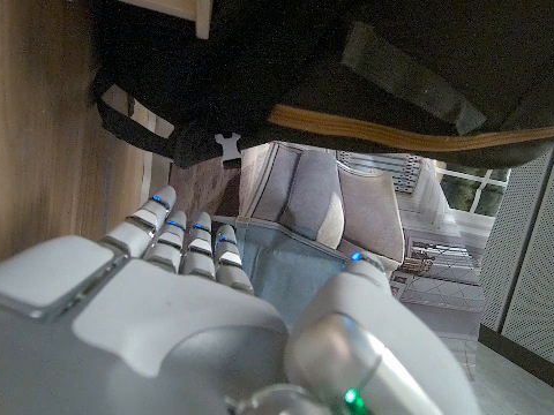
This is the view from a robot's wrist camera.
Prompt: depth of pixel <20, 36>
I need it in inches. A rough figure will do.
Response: Somewhere near 5 inches.

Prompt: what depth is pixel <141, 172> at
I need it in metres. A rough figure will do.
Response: Around 0.46 metres.

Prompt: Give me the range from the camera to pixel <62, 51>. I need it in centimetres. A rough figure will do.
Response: It's 18 centimetres away.

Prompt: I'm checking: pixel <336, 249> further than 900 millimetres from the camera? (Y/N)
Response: N.

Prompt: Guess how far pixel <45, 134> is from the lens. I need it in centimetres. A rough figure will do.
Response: It's about 17 centimetres away.

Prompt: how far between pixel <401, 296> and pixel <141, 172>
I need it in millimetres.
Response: 660 millimetres

